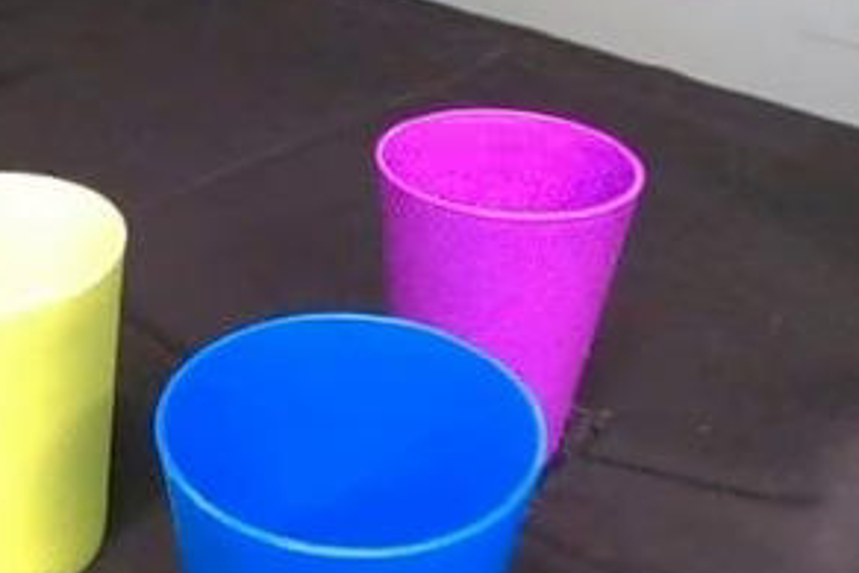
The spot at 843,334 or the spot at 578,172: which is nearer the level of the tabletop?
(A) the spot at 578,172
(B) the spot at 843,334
(B) the spot at 843,334
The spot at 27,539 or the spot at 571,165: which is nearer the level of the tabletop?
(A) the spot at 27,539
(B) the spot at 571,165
(A) the spot at 27,539
